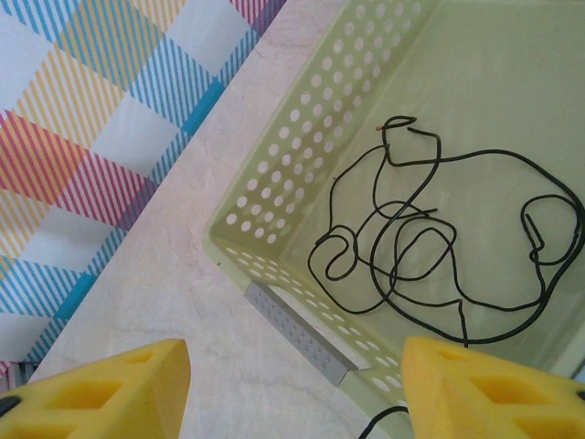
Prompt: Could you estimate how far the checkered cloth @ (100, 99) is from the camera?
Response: 43.4 cm

